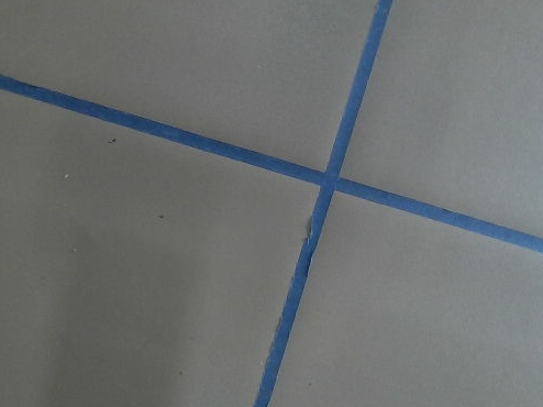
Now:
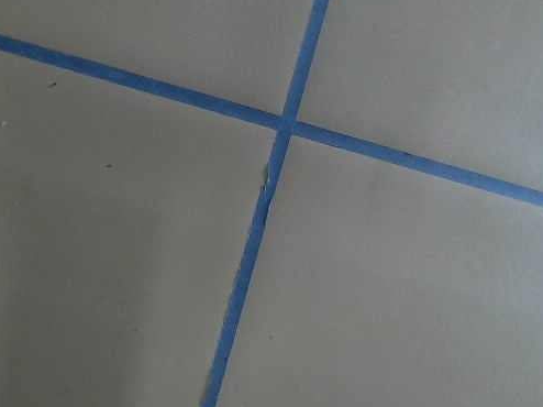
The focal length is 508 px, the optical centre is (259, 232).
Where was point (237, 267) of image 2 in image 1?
[280, 316]
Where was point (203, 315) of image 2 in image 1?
[246, 360]
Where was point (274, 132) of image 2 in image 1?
[317, 188]
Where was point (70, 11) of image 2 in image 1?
[131, 73]
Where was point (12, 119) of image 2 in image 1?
[74, 172]
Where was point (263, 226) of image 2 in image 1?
[305, 276]
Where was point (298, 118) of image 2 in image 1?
[341, 174]
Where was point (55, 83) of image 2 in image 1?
[115, 139]
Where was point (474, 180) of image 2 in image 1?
[512, 237]
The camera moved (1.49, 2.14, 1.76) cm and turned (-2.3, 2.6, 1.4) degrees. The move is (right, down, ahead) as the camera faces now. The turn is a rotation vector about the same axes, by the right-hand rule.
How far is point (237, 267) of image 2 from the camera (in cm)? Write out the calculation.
In image 1: (280, 316)
Lens distortion: small
Without the rotation = (280, 316) rotated by (2.3, -2.6, -1.4) degrees = (259, 295)
Shift in y = 295 − 267 = 28 px
Pixels from centre = 295 − 232 = 63 px
Depth = (focal length × move down − pixels from centre × move ahead) ÷ shift = (508 × 2.14 − 63 × 1.76) ÷ 28 = (1087.12 − 110.88) ÷ 28 = 976.24 ÷ 28 = 34.9 cm
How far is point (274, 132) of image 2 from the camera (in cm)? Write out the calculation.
In image 1: (317, 188)
Lens distortion: small
Without the rotation = (317, 188) rotated by (2.3, -2.6, -1.4) degrees = (293, 166)
Shift in y = 166 − 132 = 34 px
Pixels from centre = 166 − 232 = -66 px
Depth = (focal length × move down − pixels from centre × move ahead) ÷ shift = (508 × 2.14 − (-66) × 1.76) ÷ 34 = (1087.12 − (-116.16)) ÷ 34 = 1203.28 ÷ 34 = 35.4 cm
